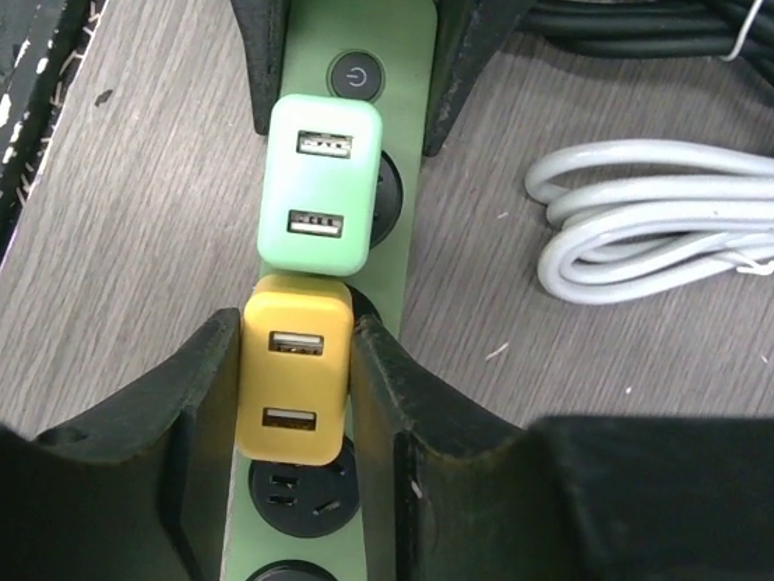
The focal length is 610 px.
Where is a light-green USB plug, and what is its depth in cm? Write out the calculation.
Position in the image: (326, 127)
Opposite edges: (310, 273), (329, 98)
Span in the image = sqrt((329 - 310)**2 + (273 - 98)**2) = 176 px
Physical span ~ 3.9 cm
Depth = focal length * physical span / span in the image = 610 * 3.9 / 176 = 13.5 cm
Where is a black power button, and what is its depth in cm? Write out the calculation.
Position in the image: (354, 77)
Opposite edges: (330, 76), (382, 76)
Span in the image = 382 - 330 = 52 px
Physical span ~ 1.5 cm
Depth = focal length * physical span / span in the image = 610 * 1.5 / 52 = 17.6 cm
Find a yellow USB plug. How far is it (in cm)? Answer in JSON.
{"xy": [296, 319], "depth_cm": 13.6}
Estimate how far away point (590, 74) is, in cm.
21.2
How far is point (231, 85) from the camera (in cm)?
21.1
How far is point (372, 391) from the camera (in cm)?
9.3
